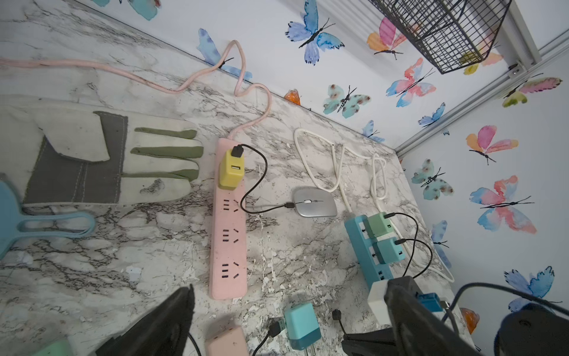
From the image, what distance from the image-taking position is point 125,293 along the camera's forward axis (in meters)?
0.215

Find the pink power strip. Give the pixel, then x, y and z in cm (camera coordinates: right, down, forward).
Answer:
(228, 240), at (-8.0, 7.5, 27.1)

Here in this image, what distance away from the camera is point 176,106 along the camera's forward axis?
0.352 meters

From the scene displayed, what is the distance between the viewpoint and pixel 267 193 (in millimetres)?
371

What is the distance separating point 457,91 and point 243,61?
65.8 cm

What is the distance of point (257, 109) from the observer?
1.519 ft

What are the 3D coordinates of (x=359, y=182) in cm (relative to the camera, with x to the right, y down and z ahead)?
(20.1, 0.4, 55.3)

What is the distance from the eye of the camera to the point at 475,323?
57.1 cm

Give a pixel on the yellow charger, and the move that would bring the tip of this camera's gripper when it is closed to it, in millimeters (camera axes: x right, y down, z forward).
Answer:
(231, 170), offset (-75, -64, 172)

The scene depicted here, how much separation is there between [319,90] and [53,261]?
58.7 cm

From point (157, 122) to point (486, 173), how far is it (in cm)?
86.6

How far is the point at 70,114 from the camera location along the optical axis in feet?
0.827

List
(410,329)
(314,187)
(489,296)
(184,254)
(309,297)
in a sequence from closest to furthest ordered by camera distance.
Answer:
(410,329), (184,254), (309,297), (314,187), (489,296)

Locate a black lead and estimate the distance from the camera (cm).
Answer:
(287, 205), 37.8 cm

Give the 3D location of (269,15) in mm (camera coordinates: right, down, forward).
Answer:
(-37, -318, 408)

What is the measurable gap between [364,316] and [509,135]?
2.144 ft

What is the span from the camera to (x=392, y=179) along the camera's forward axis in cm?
66.2

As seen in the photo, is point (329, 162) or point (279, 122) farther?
point (329, 162)

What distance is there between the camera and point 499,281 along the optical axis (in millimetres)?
547

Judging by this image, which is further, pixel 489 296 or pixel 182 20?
pixel 489 296
